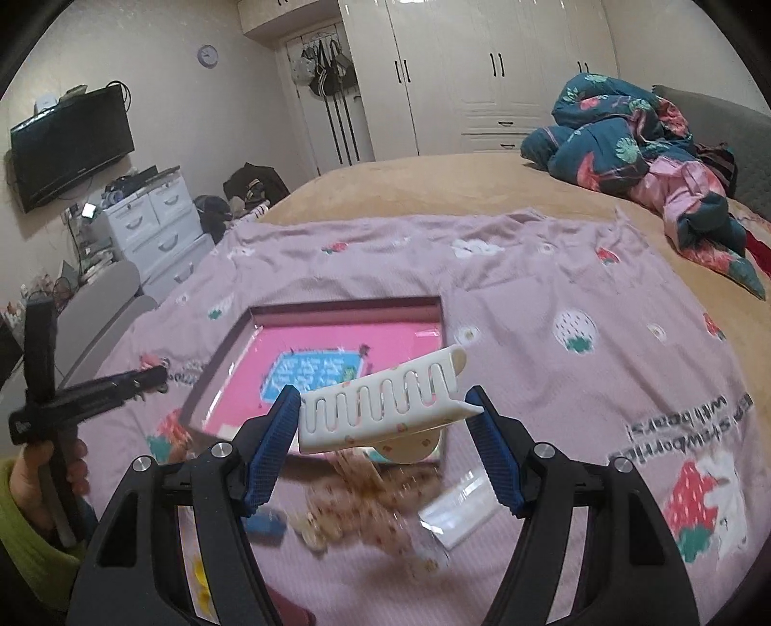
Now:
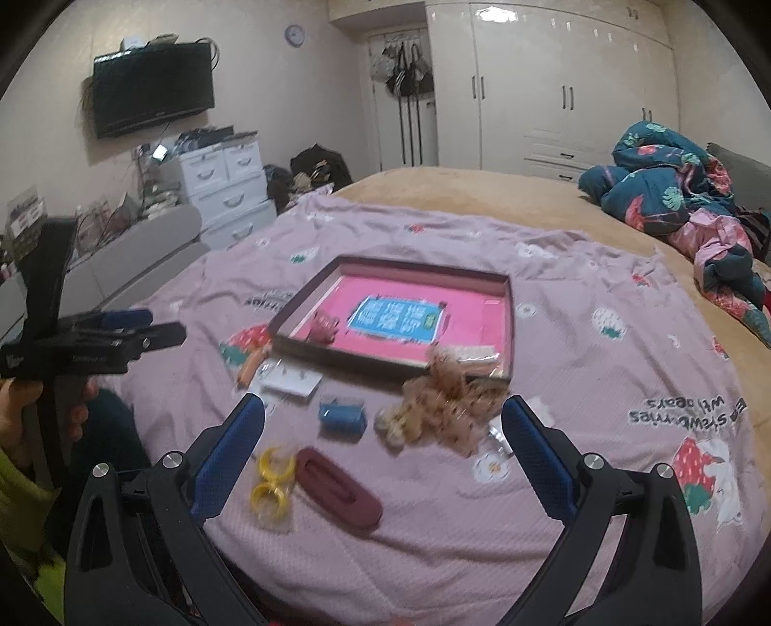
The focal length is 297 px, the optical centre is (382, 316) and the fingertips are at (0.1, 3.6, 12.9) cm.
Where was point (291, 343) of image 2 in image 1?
[203, 433]
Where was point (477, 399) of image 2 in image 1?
[400, 493]
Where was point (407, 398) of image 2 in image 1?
[317, 500]
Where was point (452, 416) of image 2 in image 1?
[370, 518]
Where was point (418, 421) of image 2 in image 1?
[334, 524]
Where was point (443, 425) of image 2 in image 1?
[362, 527]
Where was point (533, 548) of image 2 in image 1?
out of view
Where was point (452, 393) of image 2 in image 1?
[366, 490]
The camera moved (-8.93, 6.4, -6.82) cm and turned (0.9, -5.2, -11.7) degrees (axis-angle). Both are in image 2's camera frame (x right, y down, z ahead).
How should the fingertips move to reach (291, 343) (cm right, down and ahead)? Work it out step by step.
In image 1: (203, 433)
Lens distortion: too large to triangulate
Depth: about 35.4 cm
Right of the camera: about -11.3 cm
Down from the camera: about 3.3 cm
Offset = (right, down, depth) - fingertips = (-11.3, 3.3, 35.4) - (0.1, 3.6, 12.9) = (-11.4, -0.3, 22.5) cm
If I closed now, would that point be between the fingertips? no
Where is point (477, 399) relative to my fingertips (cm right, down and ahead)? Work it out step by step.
In image 1: (400, 493)
Lens distortion: too large to triangulate
Depth: about 27.3 cm
Right of the camera: about 9.3 cm
Down from the camera: about 8.2 cm
Offset = (right, down, depth) - fingertips = (9.3, 8.2, 27.3) - (0.1, 3.6, 12.9) = (9.2, 4.6, 14.4) cm
If I closed now, would that point be between the fingertips? no
